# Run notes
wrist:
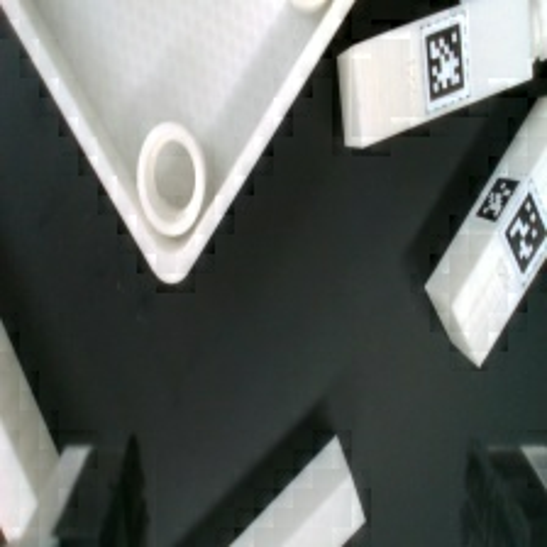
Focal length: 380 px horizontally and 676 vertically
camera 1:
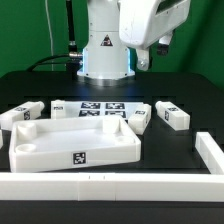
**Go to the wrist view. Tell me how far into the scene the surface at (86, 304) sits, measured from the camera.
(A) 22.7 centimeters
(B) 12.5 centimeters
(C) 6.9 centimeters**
A

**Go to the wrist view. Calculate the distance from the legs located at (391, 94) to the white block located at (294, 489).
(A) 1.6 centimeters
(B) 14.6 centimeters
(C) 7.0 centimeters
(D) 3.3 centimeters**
B

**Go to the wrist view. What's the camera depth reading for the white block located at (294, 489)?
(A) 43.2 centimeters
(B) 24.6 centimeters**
B

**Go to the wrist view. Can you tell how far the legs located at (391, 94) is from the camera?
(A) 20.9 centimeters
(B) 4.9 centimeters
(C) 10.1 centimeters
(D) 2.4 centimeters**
A

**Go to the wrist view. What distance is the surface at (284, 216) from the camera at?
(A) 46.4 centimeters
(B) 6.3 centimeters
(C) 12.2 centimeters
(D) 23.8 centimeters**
D

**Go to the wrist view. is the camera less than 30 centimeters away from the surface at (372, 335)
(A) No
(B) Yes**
B

